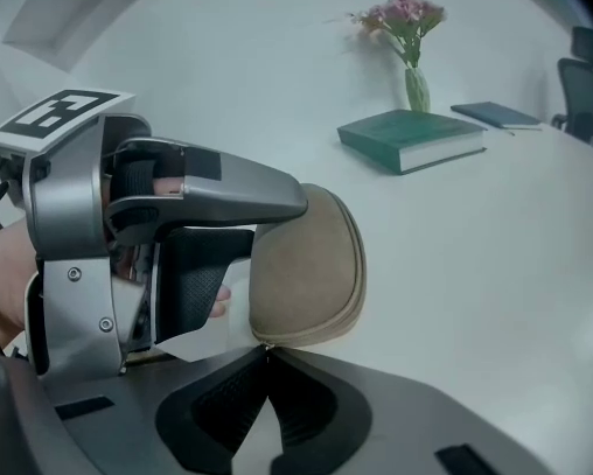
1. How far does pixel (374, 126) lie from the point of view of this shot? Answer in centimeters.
30 centimeters.
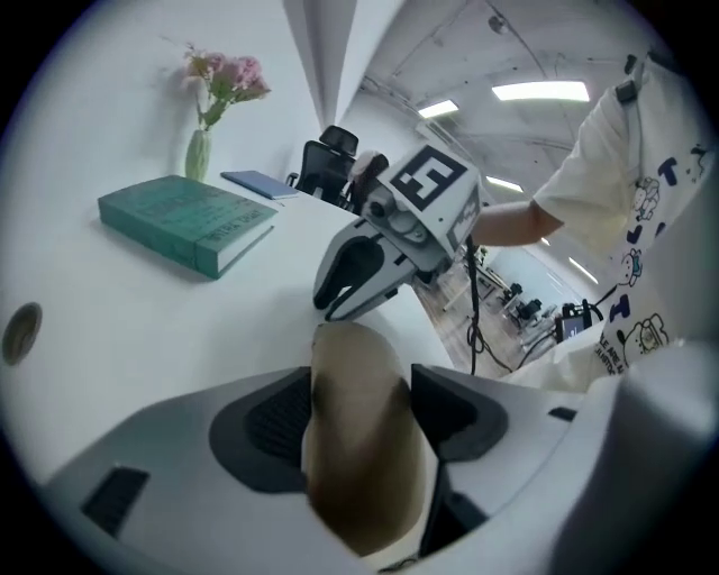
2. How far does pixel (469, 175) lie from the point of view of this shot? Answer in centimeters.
10 centimeters.
